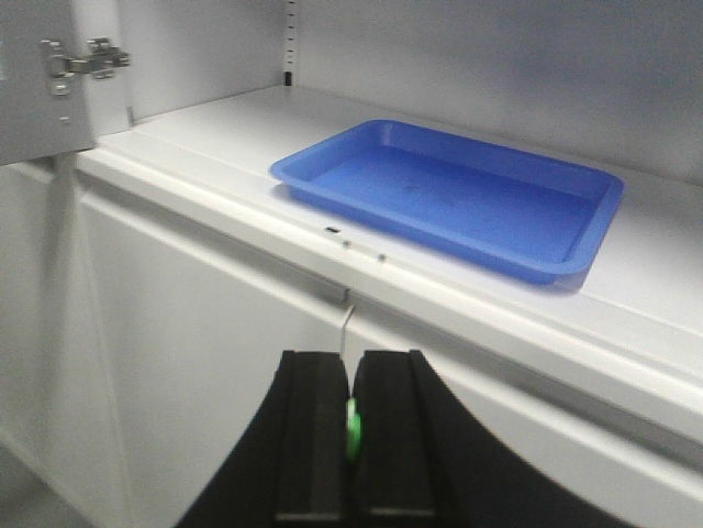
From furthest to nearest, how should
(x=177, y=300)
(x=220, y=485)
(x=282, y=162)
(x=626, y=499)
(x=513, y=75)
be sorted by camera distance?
(x=513, y=75) > (x=177, y=300) > (x=282, y=162) > (x=626, y=499) > (x=220, y=485)

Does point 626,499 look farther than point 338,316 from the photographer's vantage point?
No

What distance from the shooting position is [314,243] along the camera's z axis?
1.654 ft

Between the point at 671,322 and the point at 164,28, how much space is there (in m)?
0.689

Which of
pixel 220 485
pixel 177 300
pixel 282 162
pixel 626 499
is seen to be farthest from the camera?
pixel 177 300

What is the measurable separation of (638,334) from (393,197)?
0.273m

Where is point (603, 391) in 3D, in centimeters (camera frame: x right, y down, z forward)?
(17.6, 10.0, 38.9)

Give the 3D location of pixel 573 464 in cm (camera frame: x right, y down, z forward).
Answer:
(16.7, 16.4, 41.8)

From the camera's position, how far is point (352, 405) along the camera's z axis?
99mm

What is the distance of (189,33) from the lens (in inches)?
30.77

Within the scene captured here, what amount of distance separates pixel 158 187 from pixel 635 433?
0.494 metres

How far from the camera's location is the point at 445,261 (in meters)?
0.478

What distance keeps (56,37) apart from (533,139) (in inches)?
24.19

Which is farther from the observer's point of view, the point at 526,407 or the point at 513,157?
the point at 513,157

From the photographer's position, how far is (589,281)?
47.6cm

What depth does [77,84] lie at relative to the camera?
2.041 feet

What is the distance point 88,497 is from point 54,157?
0.728 metres

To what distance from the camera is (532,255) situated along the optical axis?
19.84 inches

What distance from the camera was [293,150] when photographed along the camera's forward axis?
0.701m

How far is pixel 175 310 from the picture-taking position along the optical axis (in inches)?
25.92

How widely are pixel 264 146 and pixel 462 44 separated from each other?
331mm

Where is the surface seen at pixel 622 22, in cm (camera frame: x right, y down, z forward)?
(33.1, -27.8, 67.8)

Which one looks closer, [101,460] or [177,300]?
[177,300]
